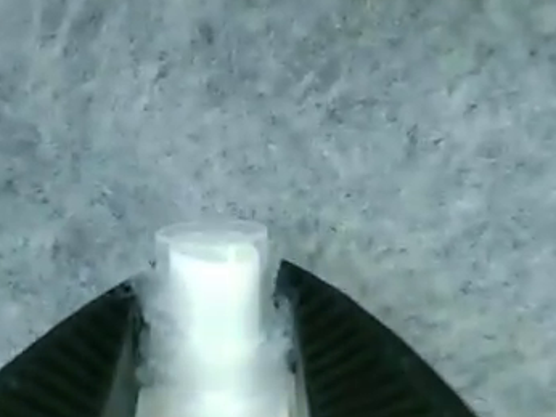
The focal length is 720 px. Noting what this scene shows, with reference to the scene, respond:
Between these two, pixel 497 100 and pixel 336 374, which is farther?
pixel 497 100

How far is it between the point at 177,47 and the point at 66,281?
0.054m

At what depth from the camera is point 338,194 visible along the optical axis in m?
0.140

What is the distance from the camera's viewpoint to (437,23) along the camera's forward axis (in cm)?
12.7

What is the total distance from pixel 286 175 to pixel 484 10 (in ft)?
0.146

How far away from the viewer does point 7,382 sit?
0.098 m

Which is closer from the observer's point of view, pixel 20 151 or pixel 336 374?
pixel 336 374

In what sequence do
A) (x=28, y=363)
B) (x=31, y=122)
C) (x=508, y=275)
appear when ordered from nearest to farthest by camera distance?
(x=28, y=363)
(x=31, y=122)
(x=508, y=275)

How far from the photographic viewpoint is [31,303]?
0.480ft

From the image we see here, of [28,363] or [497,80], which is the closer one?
[28,363]

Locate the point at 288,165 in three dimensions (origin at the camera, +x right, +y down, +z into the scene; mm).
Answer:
(2, -8, 137)

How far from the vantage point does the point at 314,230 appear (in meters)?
0.144

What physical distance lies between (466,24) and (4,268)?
0.099 meters

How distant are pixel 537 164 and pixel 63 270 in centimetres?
9.3

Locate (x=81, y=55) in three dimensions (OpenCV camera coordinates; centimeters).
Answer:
(-3.5, -2.7, 12.4)

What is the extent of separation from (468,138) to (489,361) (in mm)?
52

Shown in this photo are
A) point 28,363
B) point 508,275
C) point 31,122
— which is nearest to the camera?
point 28,363

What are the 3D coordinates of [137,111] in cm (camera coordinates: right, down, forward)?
(-2.6, -1.8, 13.0)

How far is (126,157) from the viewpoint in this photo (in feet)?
0.439

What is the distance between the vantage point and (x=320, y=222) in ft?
0.469

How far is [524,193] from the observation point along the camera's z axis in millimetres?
143

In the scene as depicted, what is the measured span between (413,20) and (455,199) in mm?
36

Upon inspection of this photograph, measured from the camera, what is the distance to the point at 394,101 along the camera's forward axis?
0.133 metres
